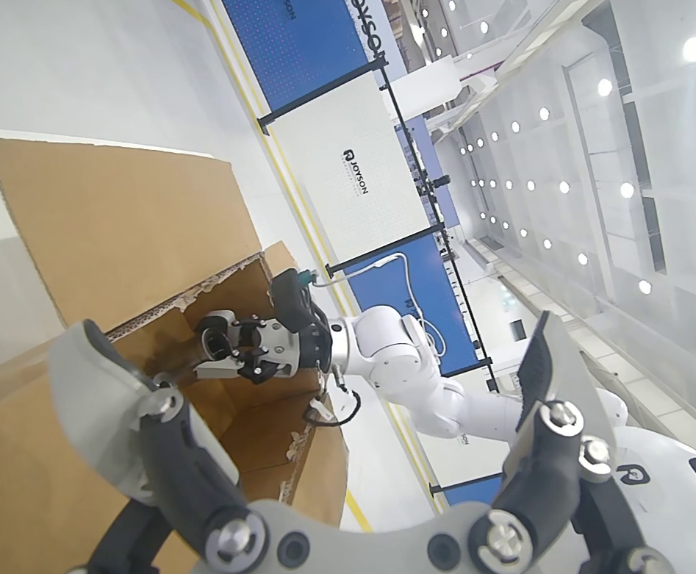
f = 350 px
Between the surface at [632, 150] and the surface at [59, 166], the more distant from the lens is the surface at [632, 150].
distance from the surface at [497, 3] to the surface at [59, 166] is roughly 7.36 m
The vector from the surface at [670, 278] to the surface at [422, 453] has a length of 4.37 m.
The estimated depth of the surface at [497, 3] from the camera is 5.45 m.
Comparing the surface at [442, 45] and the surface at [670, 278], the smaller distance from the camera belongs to the surface at [670, 278].
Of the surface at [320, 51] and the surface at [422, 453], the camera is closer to the surface at [320, 51].
